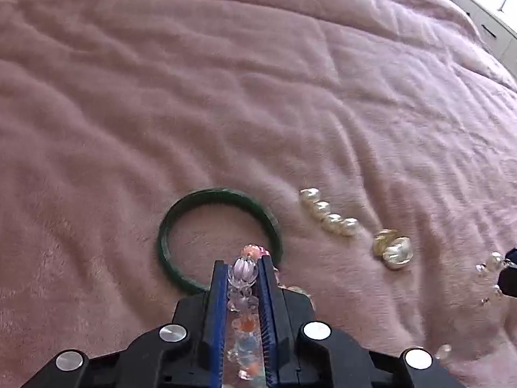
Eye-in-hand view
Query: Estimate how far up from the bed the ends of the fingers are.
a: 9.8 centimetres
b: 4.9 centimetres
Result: b
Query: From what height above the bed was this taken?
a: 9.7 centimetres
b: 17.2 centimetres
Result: b
